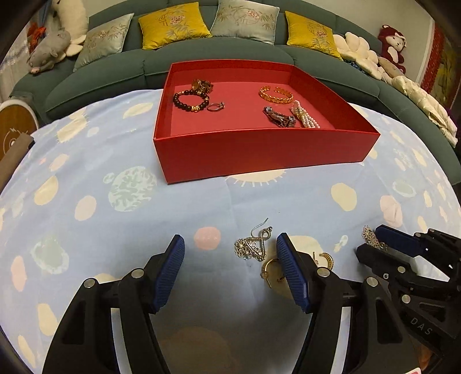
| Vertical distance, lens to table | 0.12 m. |
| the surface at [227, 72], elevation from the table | 0.02 m. |
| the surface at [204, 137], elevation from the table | 0.05 m. |
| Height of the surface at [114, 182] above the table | 0.00 m. |
